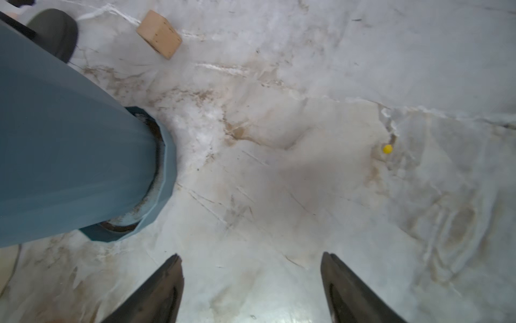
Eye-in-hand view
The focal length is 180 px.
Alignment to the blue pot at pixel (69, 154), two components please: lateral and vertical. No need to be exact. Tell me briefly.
Translate 0.11 metres left and 0.04 metres up.
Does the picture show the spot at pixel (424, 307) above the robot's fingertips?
No.
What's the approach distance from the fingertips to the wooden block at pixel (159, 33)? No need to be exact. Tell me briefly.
Around 0.17 metres forward.
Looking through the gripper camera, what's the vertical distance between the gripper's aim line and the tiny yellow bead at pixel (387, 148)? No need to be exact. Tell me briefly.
About 0.03 metres up.
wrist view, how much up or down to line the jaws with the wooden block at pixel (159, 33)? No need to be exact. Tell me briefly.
A correction of 0.12 metres up.
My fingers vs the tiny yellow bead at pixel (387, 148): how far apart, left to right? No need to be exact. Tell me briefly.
My estimate is 0.11 metres right.
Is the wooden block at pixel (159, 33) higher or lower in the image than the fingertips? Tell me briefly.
In the image, the wooden block at pixel (159, 33) appears higher than the fingertips.
